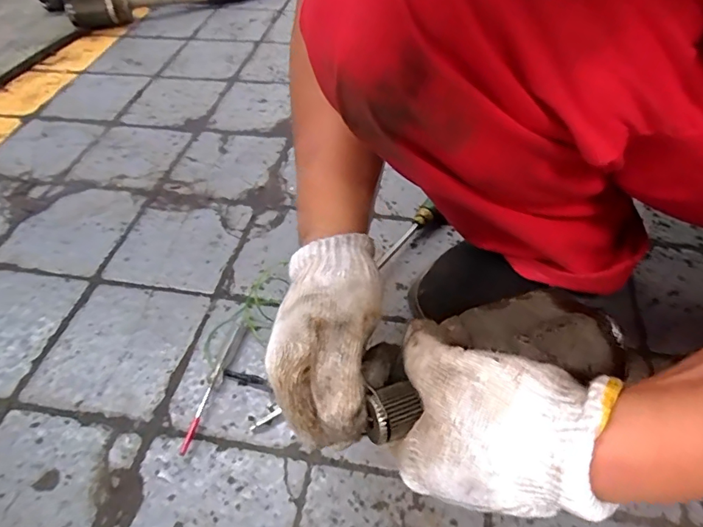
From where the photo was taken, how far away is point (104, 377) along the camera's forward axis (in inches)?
19.34

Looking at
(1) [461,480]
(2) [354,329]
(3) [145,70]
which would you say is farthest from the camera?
(3) [145,70]

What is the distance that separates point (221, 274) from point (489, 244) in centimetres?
31.3

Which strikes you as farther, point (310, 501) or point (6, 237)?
point (6, 237)

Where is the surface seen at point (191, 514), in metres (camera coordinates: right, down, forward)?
(-0.132, 0.206, 0.408)

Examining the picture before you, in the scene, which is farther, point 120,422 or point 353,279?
point 120,422

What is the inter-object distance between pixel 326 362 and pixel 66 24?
43.28 inches

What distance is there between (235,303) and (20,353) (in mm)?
224

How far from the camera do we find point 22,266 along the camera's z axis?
0.596m

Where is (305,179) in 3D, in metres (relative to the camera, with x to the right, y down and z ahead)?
(-0.032, -0.060, 0.331)

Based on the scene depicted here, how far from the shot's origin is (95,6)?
0.971 metres

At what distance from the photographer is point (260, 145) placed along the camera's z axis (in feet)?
2.387

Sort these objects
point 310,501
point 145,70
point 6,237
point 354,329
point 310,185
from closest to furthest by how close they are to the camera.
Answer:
point 354,329
point 310,185
point 310,501
point 6,237
point 145,70

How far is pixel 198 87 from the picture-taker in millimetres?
835

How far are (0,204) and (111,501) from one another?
0.466m

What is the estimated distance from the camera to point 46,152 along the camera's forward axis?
73.6 centimetres

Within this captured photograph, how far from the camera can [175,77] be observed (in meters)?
0.862

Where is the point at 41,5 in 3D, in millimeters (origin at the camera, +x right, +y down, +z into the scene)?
(-729, -609, 1096)

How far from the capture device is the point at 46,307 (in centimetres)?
54.9

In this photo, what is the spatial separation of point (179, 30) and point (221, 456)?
89.5 centimetres

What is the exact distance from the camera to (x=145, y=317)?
1.747ft

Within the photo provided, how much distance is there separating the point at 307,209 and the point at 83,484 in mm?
322

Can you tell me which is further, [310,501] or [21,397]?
[21,397]
